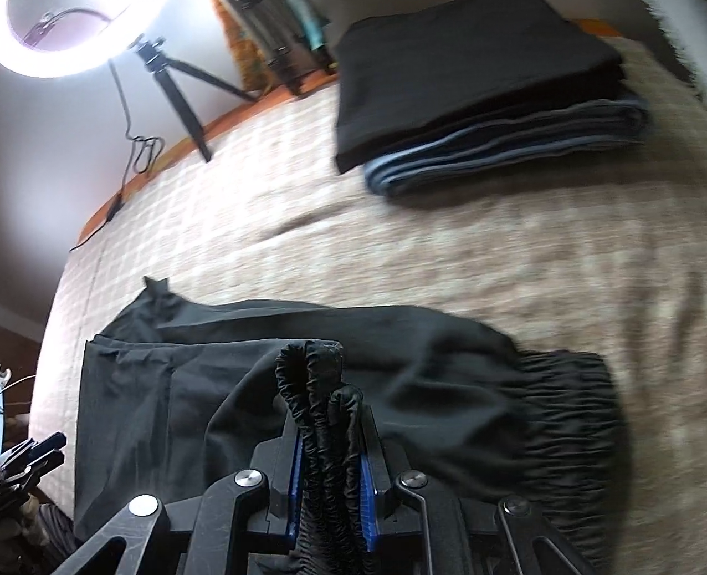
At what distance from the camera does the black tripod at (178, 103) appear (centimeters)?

The depth is 37.1 cm.

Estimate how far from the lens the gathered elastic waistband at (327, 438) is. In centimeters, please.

About 9.5 cm from the camera.

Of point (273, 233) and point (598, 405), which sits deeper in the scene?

point (273, 233)

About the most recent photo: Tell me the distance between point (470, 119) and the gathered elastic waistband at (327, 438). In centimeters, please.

Roughly 20.8 cm in a straight line.

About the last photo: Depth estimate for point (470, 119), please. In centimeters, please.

Point (470, 119) sits about 19.9 cm away.

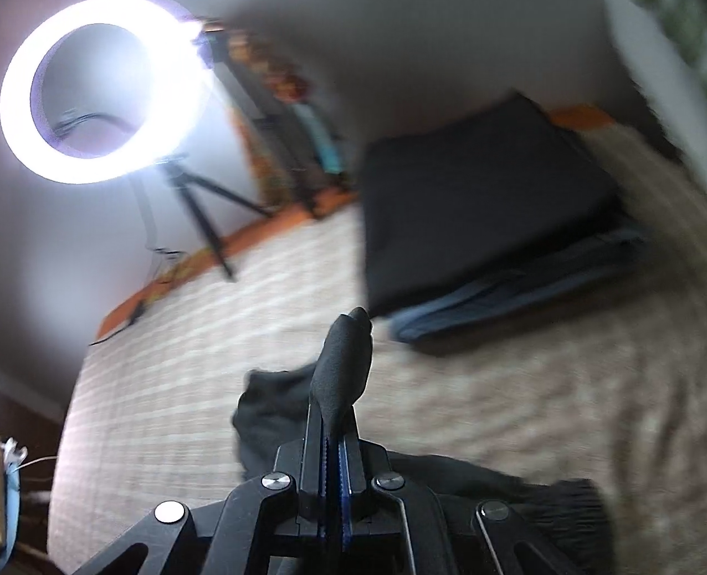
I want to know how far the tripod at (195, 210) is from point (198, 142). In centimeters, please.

roughly 10.4 cm

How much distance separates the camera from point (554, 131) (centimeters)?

It's roughly 25.3 cm from the lens.

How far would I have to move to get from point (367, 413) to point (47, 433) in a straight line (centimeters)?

About 196.4 cm.

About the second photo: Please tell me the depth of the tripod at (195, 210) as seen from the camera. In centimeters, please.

Depth: 43.4 cm.

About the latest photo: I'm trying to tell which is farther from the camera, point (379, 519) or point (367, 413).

That would be point (367, 413).

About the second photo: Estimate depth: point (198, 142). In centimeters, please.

About 42.6 cm.

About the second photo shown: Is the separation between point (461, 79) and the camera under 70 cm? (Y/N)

Y.

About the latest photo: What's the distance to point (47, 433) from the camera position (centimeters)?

About 113.9 cm.

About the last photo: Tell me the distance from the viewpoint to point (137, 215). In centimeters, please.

I'd say 50.8 cm.

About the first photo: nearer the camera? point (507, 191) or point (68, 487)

Point (507, 191) sits closer.

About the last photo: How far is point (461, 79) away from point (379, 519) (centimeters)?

Straight line: 49.7 cm.

